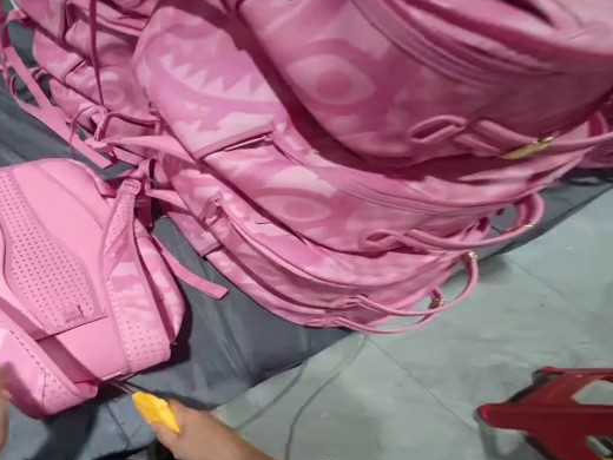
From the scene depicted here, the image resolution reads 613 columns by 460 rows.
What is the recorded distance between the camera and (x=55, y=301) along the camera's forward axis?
16.30 inches

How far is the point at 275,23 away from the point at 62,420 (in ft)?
2.221

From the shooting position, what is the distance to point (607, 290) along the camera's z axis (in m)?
2.542

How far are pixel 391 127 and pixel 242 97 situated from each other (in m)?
0.152

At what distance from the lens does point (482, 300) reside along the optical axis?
2.106 meters

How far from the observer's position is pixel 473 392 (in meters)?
1.763

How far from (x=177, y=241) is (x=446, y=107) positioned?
0.468 metres

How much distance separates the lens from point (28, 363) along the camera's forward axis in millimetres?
300

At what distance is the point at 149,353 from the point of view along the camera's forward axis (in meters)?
0.405

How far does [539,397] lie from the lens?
173.7 centimetres

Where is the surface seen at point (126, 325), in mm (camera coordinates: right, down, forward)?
(-200, 152, 404)

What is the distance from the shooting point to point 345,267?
0.481 metres

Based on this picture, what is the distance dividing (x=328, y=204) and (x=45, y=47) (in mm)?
741

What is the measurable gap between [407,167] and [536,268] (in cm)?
216.4

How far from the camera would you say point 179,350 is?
1.852 ft

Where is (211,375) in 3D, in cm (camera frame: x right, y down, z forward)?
(-13.2, 30.4, 56.4)

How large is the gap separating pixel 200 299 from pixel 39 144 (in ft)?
1.944

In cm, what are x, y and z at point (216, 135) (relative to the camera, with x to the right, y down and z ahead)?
(-9.6, -14.0, 43.2)
